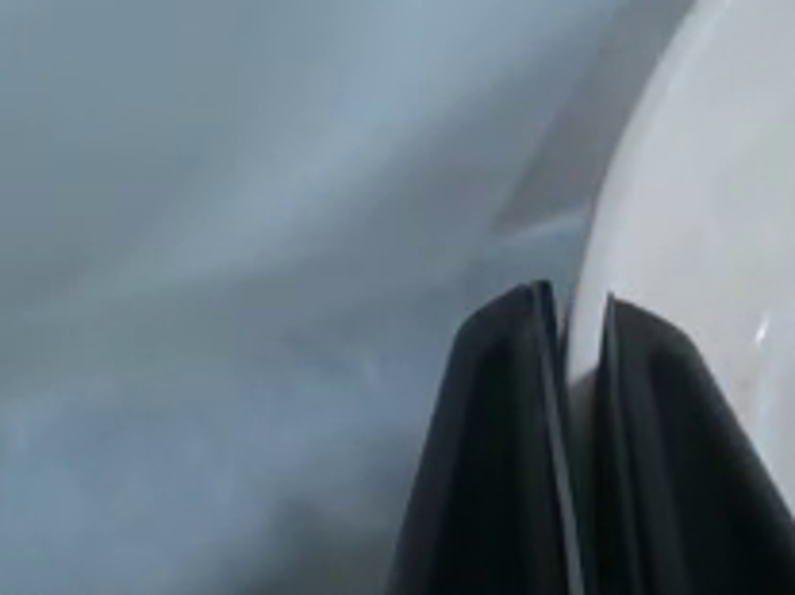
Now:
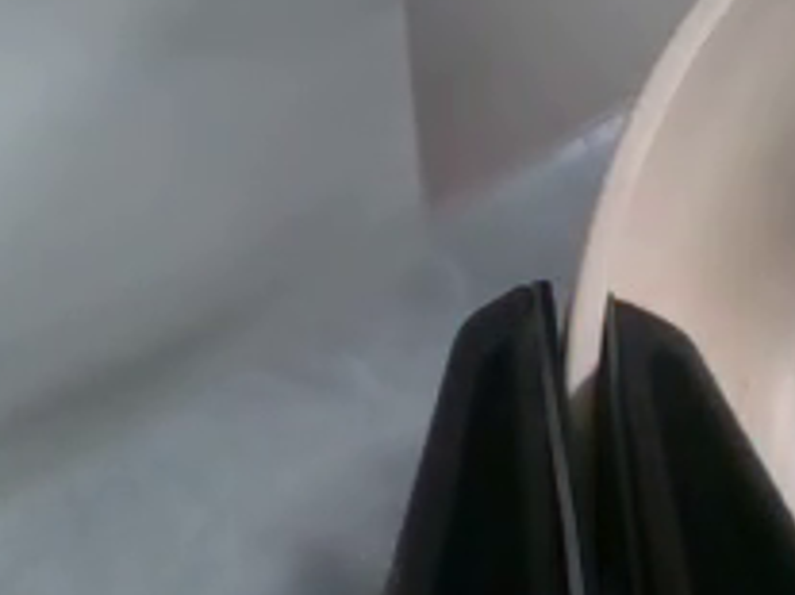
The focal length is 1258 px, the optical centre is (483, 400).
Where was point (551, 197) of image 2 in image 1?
[548, 251]
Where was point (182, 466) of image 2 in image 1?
[198, 405]
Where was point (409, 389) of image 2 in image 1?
[400, 382]
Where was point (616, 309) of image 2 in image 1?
on the gripper
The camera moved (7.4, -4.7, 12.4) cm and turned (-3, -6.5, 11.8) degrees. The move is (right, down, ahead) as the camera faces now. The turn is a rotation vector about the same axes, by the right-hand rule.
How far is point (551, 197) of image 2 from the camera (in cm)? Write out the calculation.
In image 1: (548, 251)
Lens distortion: small
With the camera's turn undone = (548, 251) rotated by (3, 6.5, -11.8) degrees = (653, 157)
Parallax in x = 653 - 551 = 102 px
Pixels from centre = 653 - 483 = 170 px
Depth = (focal length * move right - pixels from centre * move ahead) / parallax = (1258 * 7.4 - 170 * 12.4) / 102 = (9309.2 - 2108) / 102 = 7201.2 / 102 = 70.6 cm
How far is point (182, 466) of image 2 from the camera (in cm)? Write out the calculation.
In image 1: (198, 405)
Lens distortion: small
With the camera's turn undone = (198, 405) rotated by (3, 6.5, -11.8) degrees = (344, 383)
Parallax in x = 344 - 182 = 162 px
Pixels from centre = 344 - 483 = -139 px
Depth = (focal length * move right - pixels from centre * move ahead) / parallax = (1258 * 7.4 - (-139) * 12.4) / 162 = (9309.2 - (-1723.6)) / 162 = 11032.8 / 162 = 68.1 cm
